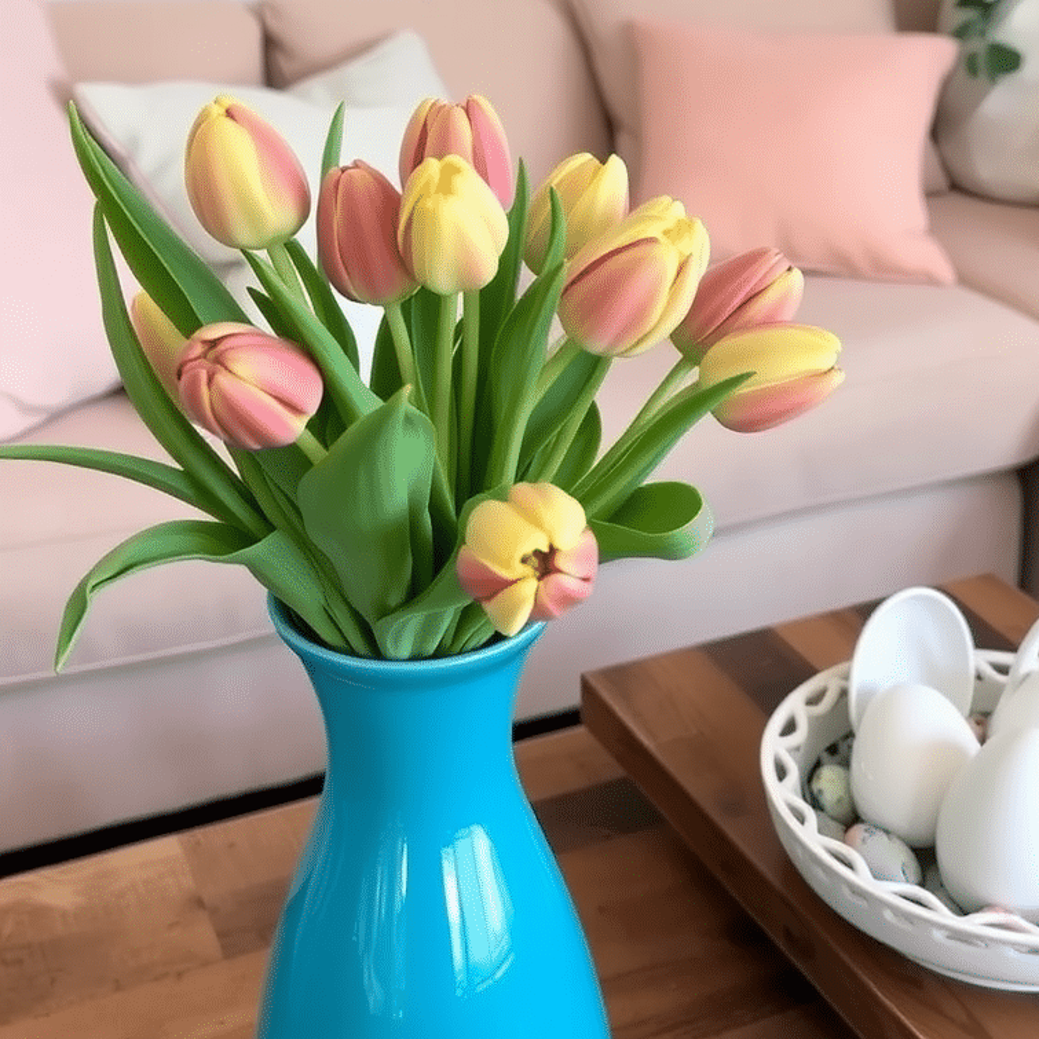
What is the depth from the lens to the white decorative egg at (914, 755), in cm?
108.3
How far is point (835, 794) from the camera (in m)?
1.12
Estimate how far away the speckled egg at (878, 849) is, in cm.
105.3
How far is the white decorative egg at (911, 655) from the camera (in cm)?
120.7
